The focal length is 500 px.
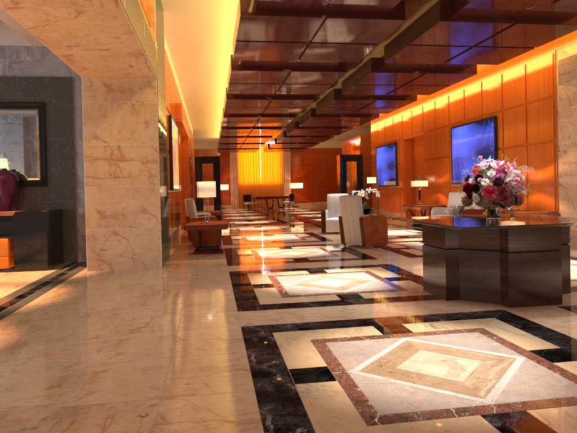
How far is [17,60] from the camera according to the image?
790 centimetres

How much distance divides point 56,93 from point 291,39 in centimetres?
387

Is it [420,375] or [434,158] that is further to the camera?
[434,158]

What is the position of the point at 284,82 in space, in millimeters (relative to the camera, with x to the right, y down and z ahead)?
(-74, -2324, 10143)

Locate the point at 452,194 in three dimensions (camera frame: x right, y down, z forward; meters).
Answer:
(4.04, -0.04, 12.28)

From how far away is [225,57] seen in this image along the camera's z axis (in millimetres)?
11561

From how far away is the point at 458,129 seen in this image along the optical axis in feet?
40.5

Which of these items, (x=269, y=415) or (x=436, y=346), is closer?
(x=269, y=415)

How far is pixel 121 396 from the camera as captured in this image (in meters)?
2.69

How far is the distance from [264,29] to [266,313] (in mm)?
4073

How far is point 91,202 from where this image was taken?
23.2 ft

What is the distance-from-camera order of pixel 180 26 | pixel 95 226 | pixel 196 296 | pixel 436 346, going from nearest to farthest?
pixel 436 346 → pixel 196 296 → pixel 95 226 → pixel 180 26

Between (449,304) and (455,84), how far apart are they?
9.26 m

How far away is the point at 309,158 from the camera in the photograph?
32285 mm

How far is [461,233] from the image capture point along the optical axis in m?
4.76

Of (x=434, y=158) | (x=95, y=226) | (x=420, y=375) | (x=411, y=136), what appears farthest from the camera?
(x=411, y=136)

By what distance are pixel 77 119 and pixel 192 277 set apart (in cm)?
355

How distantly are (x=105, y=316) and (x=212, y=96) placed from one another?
12.5 meters

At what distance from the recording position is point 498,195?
16.0 feet

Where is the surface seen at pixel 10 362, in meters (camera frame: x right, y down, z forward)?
(-1.82, 1.09, 3.27)

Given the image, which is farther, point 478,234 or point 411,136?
point 411,136

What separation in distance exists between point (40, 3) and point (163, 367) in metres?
3.24

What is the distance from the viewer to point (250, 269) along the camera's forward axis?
6.89 m
